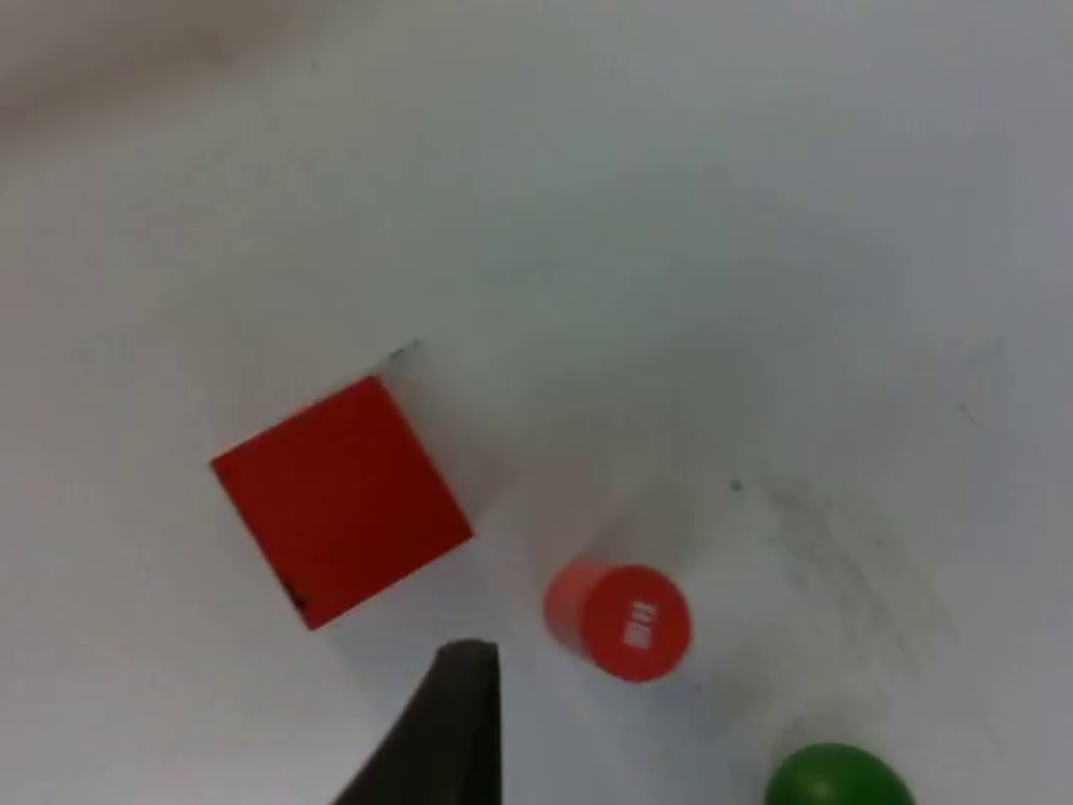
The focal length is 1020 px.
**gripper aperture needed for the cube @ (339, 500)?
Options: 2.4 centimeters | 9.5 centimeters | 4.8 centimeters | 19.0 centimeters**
4.8 centimeters

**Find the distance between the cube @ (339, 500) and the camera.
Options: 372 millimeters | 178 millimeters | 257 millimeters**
257 millimeters

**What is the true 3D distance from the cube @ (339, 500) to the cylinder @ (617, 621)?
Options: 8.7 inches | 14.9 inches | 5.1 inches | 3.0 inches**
3.0 inches

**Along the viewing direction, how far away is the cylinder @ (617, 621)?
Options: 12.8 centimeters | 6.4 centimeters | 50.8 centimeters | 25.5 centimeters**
25.5 centimeters

